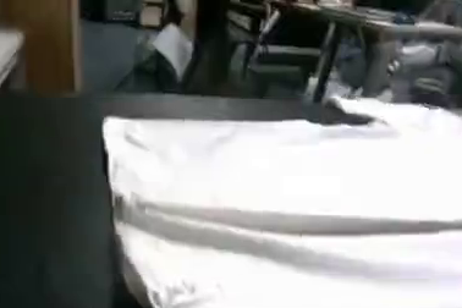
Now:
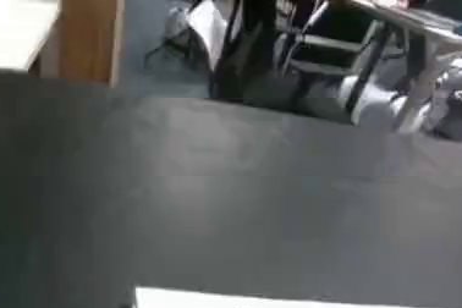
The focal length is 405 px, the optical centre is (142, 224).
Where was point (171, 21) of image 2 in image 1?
[140, 48]
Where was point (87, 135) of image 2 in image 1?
[42, 128]
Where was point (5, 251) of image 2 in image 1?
out of view
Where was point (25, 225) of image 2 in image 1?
out of view
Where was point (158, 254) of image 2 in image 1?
[102, 205]
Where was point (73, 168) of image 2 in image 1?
[30, 153]
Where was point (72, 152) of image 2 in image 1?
[29, 141]
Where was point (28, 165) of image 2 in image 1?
out of view
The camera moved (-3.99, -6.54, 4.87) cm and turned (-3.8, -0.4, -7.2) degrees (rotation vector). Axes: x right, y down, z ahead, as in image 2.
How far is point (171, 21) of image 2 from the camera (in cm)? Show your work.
Match in image 1: (140, 48)
Lens distortion: small
With the camera's turn undone = (140, 48) rotated by (3.8, 0.4, 7.2) degrees = (167, 16)
Shift in y = 16 - 21 = -5 px, too small to triangulate
Estimated depth ≈ 380.4 cm
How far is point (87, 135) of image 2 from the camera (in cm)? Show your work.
Match in image 1: (42, 128)
Lens distortion: small
With the camera's turn undone = (42, 128) rotated by (3.8, 0.4, 7.2) degrees = (58, 87)
Shift in y = 87 - 135 = -48 px
Pixels from centre = 87 - 224 = -137 px
Depth = (focal length × move down - pixels from centre × move ahead) / shift = (405 × (-6.54) - (-137) × 4.87) / (-48) = (-2648.7 - (-667.19)) / (-48) = -1981.51 / (-48) = 41.3 cm
